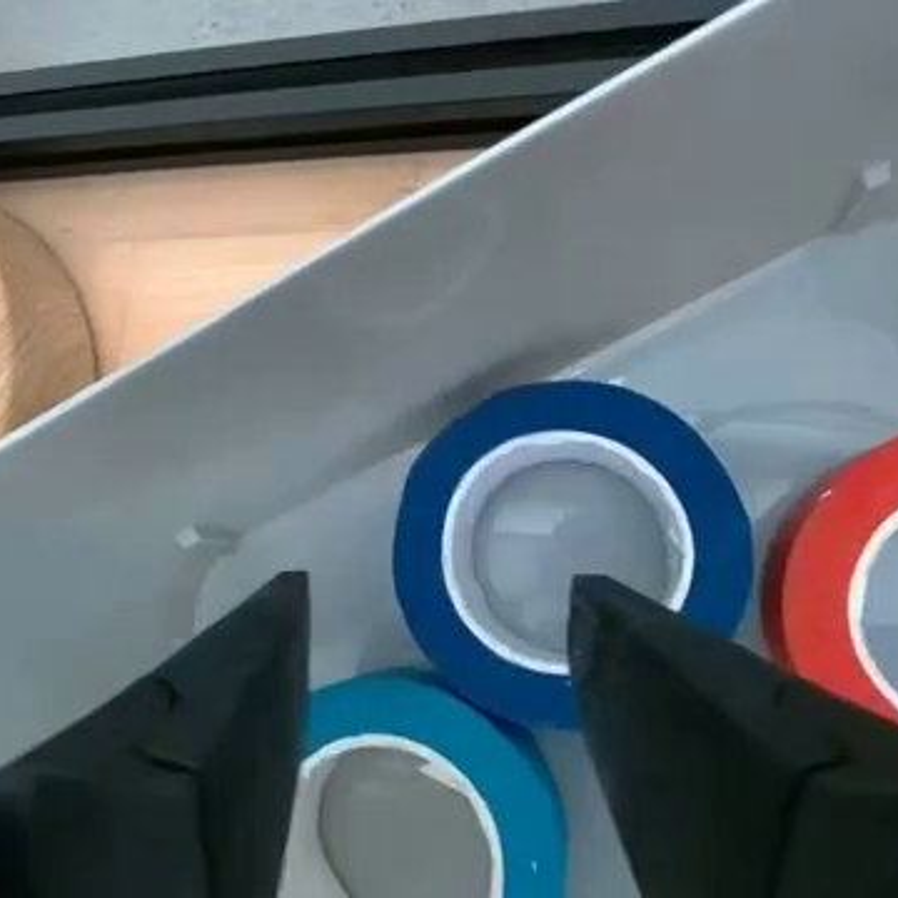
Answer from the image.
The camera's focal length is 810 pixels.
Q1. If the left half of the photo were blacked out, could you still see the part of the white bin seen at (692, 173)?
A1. yes

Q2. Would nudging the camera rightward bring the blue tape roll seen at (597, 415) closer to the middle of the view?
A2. yes

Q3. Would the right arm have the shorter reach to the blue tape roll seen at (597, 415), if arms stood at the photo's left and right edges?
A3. yes

